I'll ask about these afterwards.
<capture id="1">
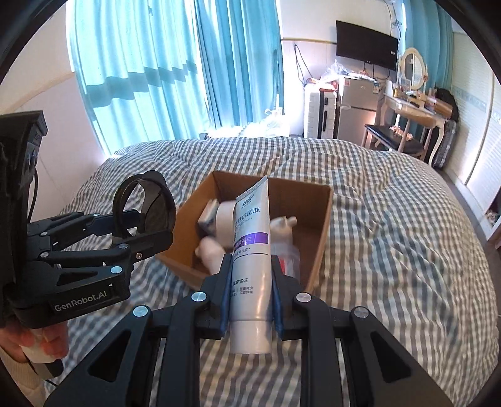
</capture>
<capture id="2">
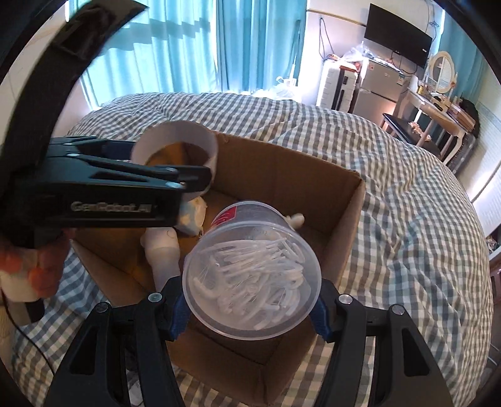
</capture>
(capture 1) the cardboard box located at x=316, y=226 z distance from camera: 34.0 centimeters
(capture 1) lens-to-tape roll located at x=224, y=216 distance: 31.2 centimeters
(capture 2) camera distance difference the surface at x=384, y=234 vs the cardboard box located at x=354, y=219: 9.4 centimeters
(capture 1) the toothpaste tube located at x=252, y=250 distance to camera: 10.1 centimeters
